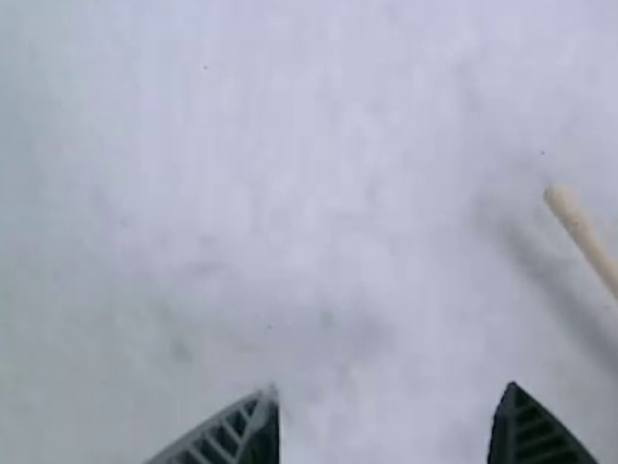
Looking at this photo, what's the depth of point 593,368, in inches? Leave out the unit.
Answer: 6.0
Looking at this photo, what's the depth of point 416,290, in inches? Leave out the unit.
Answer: 6.2
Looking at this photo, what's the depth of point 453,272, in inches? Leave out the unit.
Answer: 6.2
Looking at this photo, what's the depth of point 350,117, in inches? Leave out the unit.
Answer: 6.4
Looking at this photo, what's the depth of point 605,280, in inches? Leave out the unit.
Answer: 6.1
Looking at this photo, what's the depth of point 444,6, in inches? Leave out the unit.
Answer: 6.5
